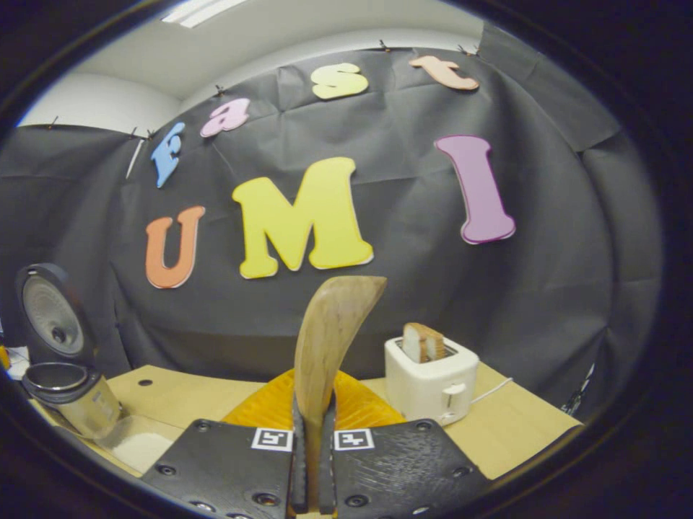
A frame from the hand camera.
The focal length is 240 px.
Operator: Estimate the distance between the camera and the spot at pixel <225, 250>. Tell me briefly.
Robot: Roughly 620 mm.
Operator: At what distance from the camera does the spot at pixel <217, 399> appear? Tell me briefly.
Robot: Close to 443 mm.
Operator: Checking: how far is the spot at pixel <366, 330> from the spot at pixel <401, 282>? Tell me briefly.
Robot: Approximately 151 mm.
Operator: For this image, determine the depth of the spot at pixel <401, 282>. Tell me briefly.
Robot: 524 mm from the camera.
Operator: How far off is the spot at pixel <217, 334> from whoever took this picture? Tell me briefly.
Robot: Looks like 585 mm.
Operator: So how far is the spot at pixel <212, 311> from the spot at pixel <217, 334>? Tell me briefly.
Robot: That's roughly 78 mm.
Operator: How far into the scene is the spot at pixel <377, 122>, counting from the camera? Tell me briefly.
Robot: Roughly 584 mm.
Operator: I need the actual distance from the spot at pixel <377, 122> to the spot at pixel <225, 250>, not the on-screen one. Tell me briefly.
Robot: Looks like 617 mm.
